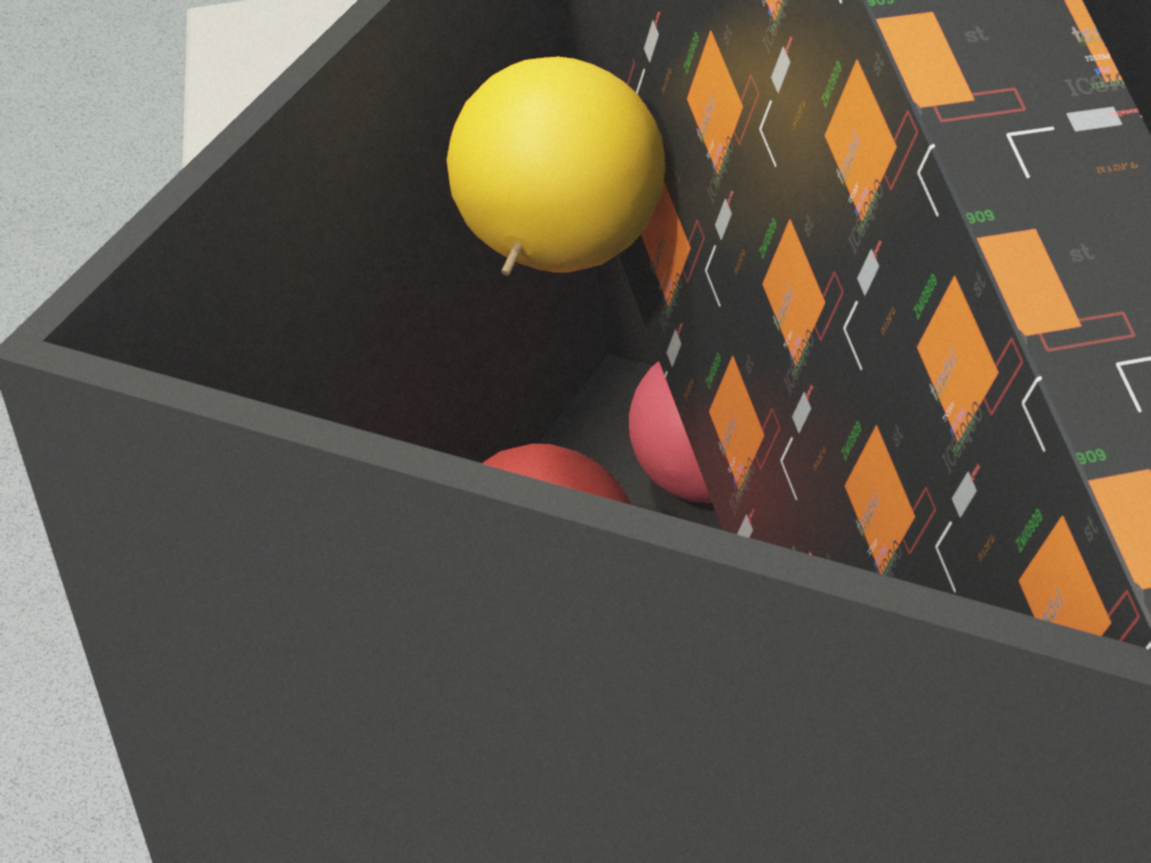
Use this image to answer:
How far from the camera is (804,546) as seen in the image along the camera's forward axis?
29.18 inches

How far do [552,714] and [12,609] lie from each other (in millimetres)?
1569

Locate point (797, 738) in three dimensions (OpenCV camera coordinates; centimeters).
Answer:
(5.3, 7.4, 62.8)

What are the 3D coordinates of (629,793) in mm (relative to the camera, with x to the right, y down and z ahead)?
(14, 94, 676)

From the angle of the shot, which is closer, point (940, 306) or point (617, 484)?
point (940, 306)

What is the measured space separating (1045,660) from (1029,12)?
6.99 inches

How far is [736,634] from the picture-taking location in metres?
0.615

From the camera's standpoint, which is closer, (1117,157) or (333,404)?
(1117,157)

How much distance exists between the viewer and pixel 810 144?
693 mm

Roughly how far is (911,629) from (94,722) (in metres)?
1.553

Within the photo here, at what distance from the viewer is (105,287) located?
2.338 feet

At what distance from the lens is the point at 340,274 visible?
2.695 feet

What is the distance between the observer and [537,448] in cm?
86.2

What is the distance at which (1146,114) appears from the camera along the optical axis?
2.701 feet

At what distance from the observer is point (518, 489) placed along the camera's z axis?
2.061ft

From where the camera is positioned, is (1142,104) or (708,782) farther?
(1142,104)

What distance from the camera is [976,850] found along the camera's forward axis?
622 mm

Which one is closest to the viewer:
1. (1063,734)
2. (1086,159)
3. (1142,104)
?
(1063,734)

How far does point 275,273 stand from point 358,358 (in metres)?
0.064

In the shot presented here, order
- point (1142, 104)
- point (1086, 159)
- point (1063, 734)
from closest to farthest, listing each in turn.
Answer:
point (1063, 734), point (1086, 159), point (1142, 104)

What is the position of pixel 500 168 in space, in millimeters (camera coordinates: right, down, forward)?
(-22, -77, 763)

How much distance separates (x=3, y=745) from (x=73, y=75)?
0.985 metres

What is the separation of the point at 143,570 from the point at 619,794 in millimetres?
148
